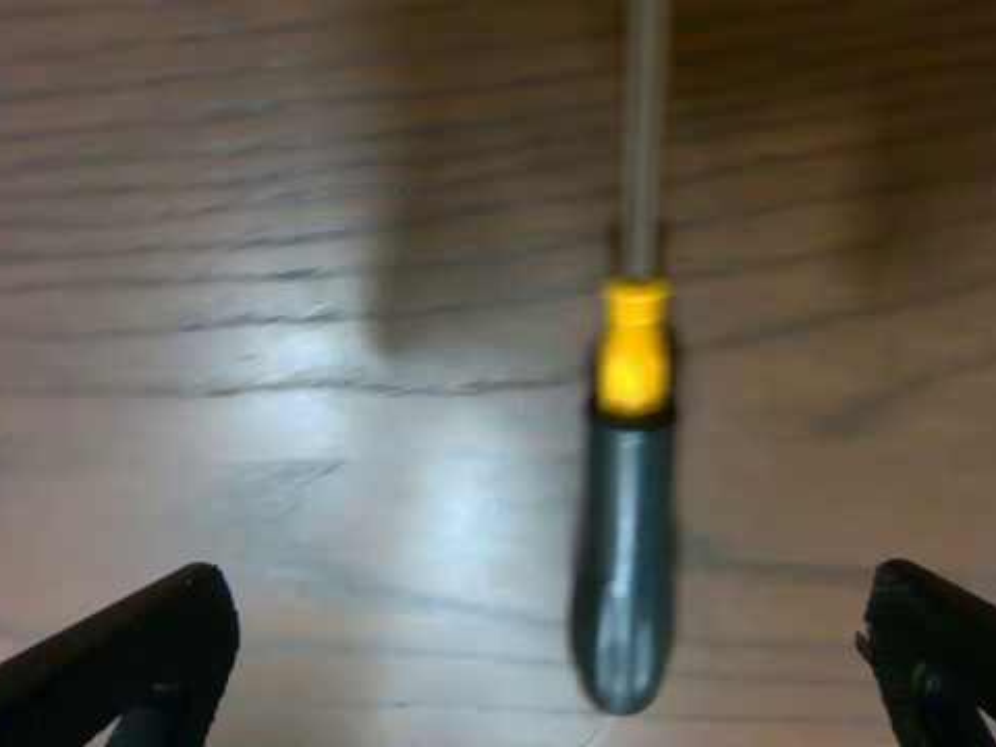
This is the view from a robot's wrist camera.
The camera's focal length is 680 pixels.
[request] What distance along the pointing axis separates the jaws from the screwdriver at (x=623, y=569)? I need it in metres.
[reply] 0.033
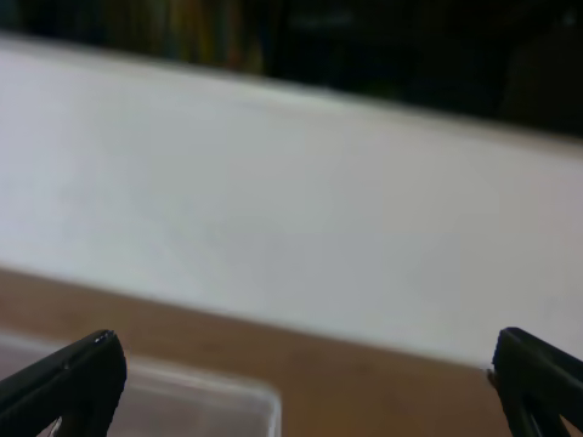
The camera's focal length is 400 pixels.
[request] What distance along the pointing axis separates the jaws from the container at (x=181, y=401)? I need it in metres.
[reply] 0.163
